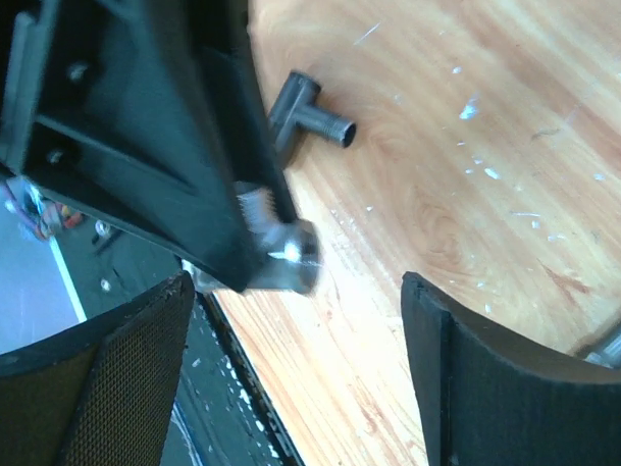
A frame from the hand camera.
* **line length pixel (500, 69) to pixel (602, 131) (inches):** 3
* **pixel (479, 137) vs pixel (54, 76) closest:** pixel (54, 76)
* **pixel (500, 69) z distance from camera (inches):** 10
* **camera-nearest of pixel (602, 131) and pixel (401, 361):** pixel (602, 131)
